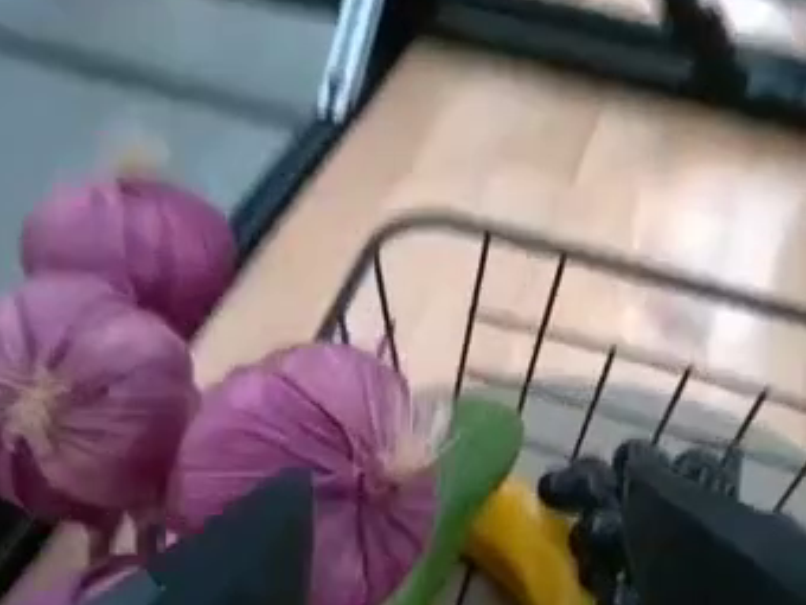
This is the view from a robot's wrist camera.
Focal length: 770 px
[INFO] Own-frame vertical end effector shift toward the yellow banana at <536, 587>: down
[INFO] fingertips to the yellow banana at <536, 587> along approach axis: 5 in
